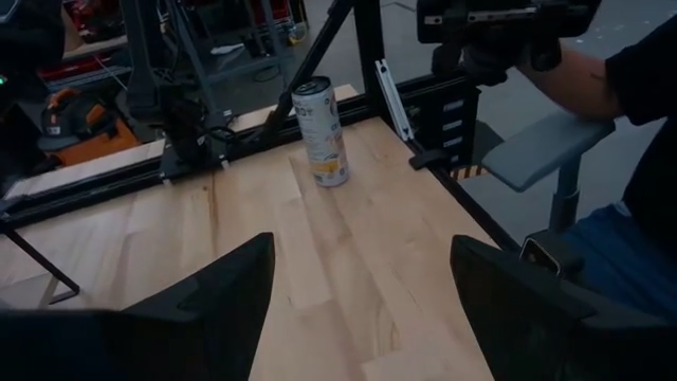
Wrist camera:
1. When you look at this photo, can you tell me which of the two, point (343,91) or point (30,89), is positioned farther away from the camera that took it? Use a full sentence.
Of point (343,91) and point (30,89), the camera is farther from point (343,91).
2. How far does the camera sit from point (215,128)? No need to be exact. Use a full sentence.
Point (215,128) sits 661 millimeters from the camera.
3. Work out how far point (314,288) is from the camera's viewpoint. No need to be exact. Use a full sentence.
Point (314,288) is at a depth of 400 millimeters.
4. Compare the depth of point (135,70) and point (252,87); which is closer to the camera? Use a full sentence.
Checking point (135,70) against point (252,87), the one with less depth is point (135,70).
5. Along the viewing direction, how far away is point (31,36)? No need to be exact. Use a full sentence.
The image puts point (31,36) at a depth of 360 millimeters.
